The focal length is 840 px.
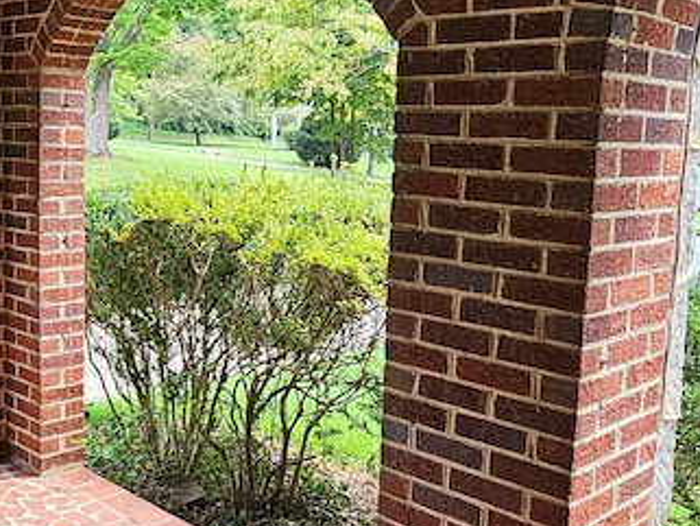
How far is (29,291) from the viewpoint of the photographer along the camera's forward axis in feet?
12.2

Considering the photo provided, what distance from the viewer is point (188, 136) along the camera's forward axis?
17594 mm

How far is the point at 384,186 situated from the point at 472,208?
5.88ft

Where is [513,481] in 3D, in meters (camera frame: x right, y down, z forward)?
(0.39, 0.52, 2.07)

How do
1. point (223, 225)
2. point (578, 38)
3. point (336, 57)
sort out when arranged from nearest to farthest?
1. point (578, 38)
2. point (223, 225)
3. point (336, 57)

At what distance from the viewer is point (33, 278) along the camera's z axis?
369 centimetres

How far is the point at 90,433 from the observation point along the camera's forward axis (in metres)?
4.81

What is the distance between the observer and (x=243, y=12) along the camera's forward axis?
7370 mm

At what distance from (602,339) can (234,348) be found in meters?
2.11

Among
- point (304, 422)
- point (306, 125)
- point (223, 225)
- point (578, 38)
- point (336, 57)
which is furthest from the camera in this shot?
point (306, 125)

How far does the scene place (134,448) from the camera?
14.7 feet

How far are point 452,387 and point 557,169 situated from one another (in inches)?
24.1

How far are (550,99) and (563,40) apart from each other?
131mm

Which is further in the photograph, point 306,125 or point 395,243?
point 306,125

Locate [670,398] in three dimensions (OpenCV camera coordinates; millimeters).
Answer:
(851, 361, 2324)

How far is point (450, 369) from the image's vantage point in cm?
218

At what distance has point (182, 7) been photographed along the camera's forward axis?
1025 cm

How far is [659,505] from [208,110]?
45.6 ft

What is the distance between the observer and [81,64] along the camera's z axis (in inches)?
143

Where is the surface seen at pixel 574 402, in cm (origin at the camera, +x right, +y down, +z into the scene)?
(50, 31, 195)

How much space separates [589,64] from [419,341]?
0.81 metres

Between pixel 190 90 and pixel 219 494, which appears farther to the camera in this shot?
pixel 190 90

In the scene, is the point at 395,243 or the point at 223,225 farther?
the point at 223,225
